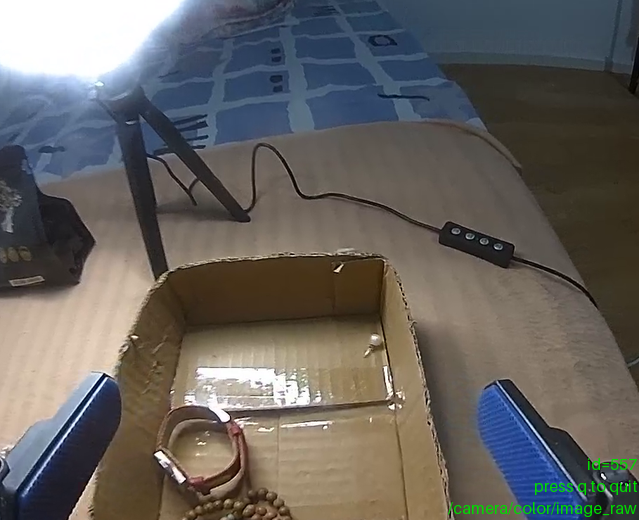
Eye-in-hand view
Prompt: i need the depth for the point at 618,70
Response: approximately 154.1 cm

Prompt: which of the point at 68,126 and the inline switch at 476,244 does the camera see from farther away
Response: the point at 68,126

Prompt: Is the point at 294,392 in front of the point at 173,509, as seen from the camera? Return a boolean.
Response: false

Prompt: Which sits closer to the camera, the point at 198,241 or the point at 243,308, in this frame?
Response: the point at 243,308

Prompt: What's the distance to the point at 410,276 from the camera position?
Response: approximately 36.5 cm

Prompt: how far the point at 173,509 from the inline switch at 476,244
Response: approximately 32.1 cm

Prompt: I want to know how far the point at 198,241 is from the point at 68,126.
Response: approximately 51.7 cm

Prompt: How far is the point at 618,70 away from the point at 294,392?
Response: approximately 214.2 cm

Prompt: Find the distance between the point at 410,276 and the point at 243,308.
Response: approximately 14.3 cm

